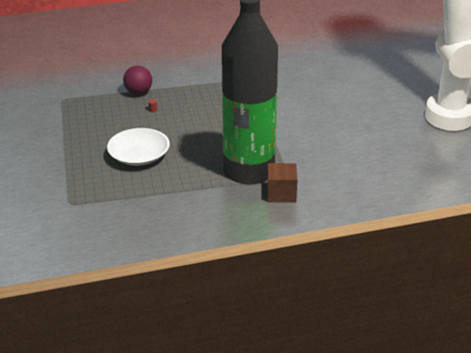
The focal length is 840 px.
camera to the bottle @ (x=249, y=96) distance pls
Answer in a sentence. That's 1.30 metres.
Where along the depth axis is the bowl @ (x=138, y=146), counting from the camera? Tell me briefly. Somewhere near 1.49 metres.
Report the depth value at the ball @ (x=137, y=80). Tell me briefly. Roughly 1.60 metres.
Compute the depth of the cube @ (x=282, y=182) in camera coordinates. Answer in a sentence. It's roughly 1.34 metres from the lens.
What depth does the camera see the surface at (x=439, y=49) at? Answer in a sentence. It's about 1.49 metres away.
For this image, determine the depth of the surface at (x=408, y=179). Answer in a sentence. Its depth is about 1.41 metres.
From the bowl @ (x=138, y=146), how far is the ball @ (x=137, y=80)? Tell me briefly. Approximately 0.17 metres.
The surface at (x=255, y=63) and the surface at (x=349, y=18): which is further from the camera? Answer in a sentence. The surface at (x=349, y=18), it's more distant.
